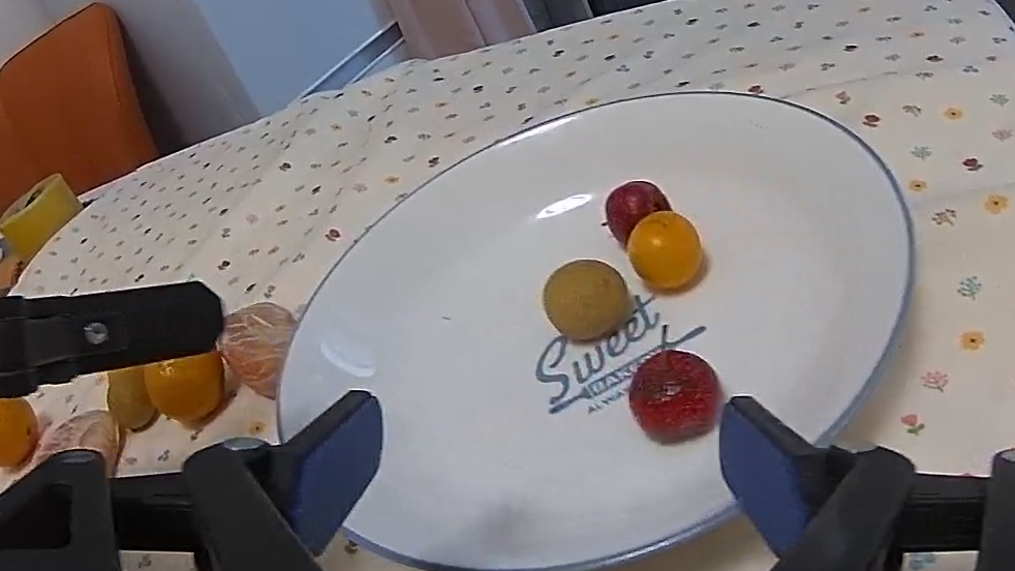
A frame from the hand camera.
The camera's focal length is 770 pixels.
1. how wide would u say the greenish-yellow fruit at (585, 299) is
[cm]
It measures about 3 centimeters.
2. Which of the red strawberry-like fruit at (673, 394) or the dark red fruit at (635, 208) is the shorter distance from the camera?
That would be the red strawberry-like fruit.
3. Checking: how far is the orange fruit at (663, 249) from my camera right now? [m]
Around 0.25 meters.
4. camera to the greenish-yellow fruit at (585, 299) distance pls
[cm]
Its depth is about 25 centimeters.
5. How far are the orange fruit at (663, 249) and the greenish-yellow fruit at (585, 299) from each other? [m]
Around 0.03 meters.
